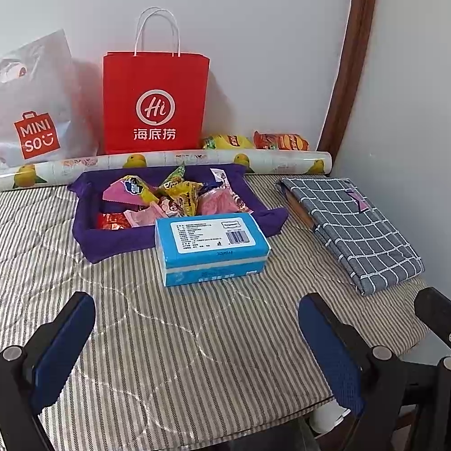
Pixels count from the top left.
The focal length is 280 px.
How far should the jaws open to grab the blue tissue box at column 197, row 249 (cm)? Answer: Around 9.7 cm
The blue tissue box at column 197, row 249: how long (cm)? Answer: Around 16.1 cm
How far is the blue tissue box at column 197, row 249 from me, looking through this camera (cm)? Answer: Around 37.5 cm
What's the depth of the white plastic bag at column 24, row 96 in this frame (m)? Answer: Around 0.434 m
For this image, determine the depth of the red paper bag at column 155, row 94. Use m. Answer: Around 0.547 m
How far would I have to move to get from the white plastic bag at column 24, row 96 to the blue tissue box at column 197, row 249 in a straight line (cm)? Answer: Around 44.9 cm
